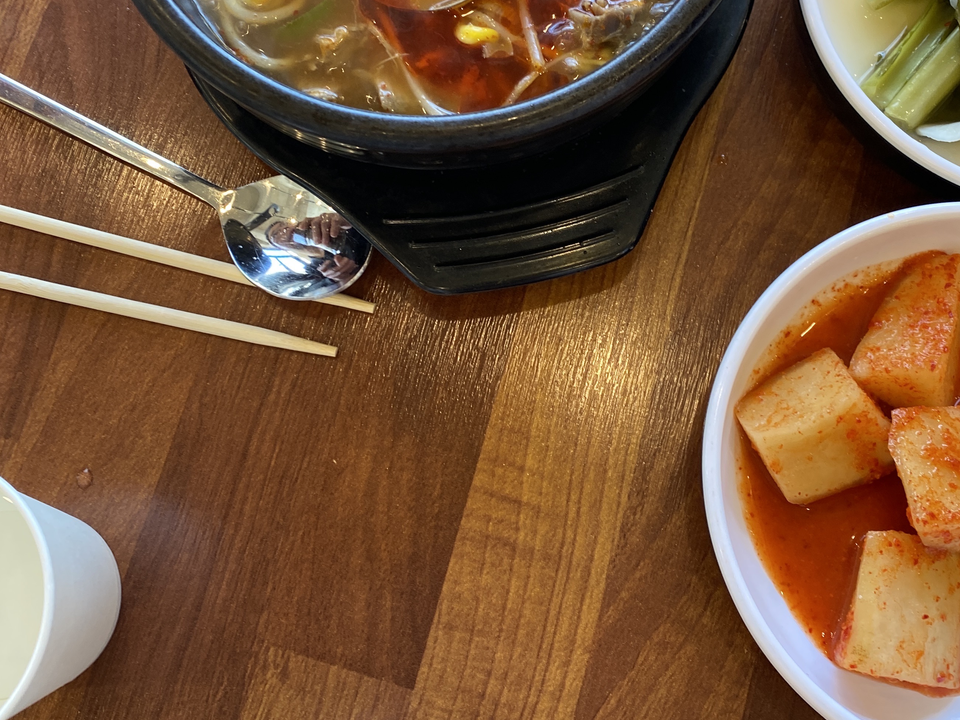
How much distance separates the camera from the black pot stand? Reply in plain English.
From where the picture was taken, the black pot stand is about 12.8 inches away.

